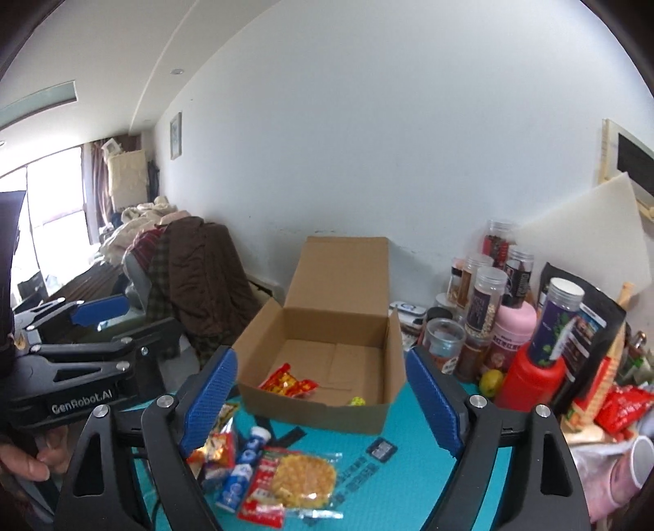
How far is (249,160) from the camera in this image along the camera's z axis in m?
0.988

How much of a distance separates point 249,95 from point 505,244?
110.6 centimetres

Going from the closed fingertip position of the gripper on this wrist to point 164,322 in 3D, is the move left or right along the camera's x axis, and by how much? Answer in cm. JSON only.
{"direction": "left", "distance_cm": 10.3}

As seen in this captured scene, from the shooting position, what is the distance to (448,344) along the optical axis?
1.293 ft

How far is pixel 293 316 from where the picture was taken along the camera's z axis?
557 mm

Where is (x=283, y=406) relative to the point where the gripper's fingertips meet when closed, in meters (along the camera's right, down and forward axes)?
(-0.060, 0.156, 0.211)

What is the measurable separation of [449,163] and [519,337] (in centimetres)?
40.1

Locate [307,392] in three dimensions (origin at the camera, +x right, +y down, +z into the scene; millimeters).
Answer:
(-25, 197, 402)

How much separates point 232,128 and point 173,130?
1.127 meters

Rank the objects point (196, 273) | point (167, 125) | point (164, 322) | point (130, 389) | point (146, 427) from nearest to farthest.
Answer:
point (146, 427) → point (130, 389) → point (164, 322) → point (196, 273) → point (167, 125)

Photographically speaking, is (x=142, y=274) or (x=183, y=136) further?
(x=183, y=136)

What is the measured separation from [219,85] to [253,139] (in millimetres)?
546

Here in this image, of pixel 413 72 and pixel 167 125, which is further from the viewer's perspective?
pixel 167 125

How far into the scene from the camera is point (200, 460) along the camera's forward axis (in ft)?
0.752

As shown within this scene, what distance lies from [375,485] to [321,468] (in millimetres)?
83

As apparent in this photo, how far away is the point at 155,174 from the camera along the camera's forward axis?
2232mm

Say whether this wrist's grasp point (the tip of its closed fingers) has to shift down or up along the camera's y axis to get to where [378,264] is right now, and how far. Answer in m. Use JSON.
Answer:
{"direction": "up", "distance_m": 0.070}

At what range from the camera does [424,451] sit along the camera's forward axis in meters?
0.300

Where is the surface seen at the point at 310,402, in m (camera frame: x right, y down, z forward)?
(-0.016, 0.171, 0.318)

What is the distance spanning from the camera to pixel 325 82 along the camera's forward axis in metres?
0.611

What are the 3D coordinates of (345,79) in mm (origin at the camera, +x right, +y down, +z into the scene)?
(67, -583, 567)

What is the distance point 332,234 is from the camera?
2.611 feet

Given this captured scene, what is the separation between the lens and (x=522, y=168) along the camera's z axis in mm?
364

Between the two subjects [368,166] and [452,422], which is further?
[368,166]

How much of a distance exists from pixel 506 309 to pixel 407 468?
328 millimetres

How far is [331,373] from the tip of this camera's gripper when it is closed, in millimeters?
383

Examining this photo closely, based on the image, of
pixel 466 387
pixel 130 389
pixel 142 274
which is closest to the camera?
pixel 130 389
